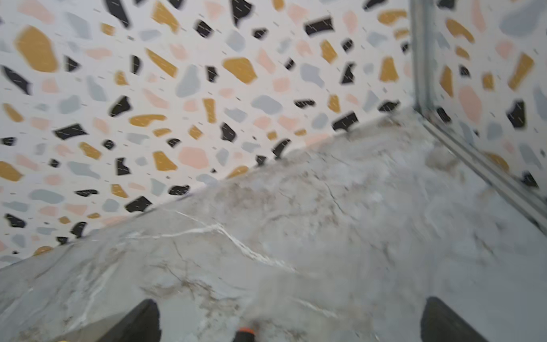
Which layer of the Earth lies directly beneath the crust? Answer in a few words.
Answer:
The mantle
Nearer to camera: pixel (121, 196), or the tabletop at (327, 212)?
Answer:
the tabletop at (327, 212)
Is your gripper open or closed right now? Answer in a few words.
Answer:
It is open.
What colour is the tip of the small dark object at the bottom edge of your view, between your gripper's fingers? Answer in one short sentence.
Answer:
The tip is orange.
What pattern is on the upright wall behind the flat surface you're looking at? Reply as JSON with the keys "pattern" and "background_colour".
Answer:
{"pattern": "terrazzo-style irregular chips", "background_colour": "white"}
